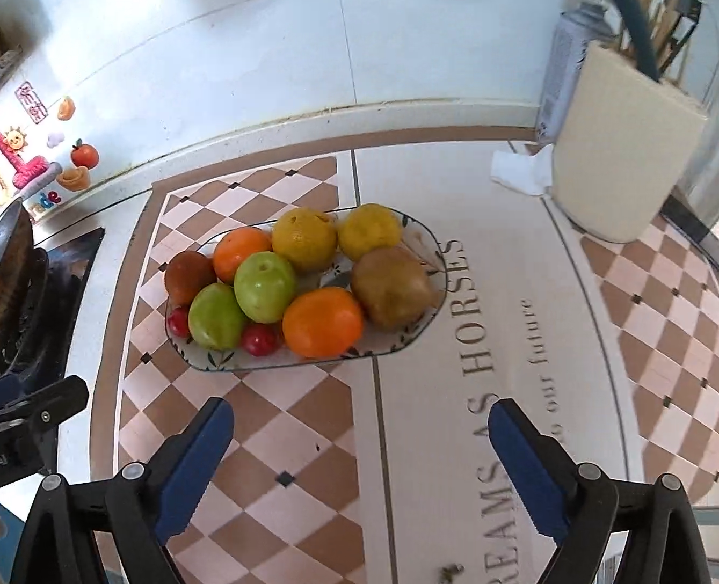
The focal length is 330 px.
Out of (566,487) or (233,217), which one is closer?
(566,487)

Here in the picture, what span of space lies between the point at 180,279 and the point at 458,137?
39.4 cm

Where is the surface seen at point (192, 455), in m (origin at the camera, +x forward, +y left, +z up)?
(0.080, 0.050, -0.048)

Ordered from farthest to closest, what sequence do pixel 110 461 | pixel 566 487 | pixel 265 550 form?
1. pixel 110 461
2. pixel 265 550
3. pixel 566 487

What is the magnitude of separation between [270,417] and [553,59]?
0.545m

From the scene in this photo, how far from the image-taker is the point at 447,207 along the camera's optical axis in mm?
356

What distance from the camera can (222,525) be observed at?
21.9 cm

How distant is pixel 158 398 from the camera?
11.14 inches

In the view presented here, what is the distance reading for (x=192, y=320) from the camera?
0.259 metres

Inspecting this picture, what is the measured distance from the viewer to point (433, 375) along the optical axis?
269 mm

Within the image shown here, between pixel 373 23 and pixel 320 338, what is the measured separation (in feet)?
1.189

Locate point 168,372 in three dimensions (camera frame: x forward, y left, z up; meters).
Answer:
(0.296, 0.198, -0.081)

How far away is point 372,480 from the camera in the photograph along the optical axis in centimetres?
23.3

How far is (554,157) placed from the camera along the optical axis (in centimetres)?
32.2

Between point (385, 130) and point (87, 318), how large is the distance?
19.67 inches

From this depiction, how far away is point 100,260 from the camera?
396mm

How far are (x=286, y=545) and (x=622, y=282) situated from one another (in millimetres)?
426

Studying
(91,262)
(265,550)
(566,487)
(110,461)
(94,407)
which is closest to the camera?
(566,487)

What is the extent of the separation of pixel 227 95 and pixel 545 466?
0.485 meters

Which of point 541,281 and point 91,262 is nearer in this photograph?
point 541,281

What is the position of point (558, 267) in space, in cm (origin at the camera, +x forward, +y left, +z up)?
(30.5, -21.0, 2.9)

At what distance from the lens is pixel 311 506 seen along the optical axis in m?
0.225

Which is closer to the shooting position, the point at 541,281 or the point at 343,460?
the point at 343,460
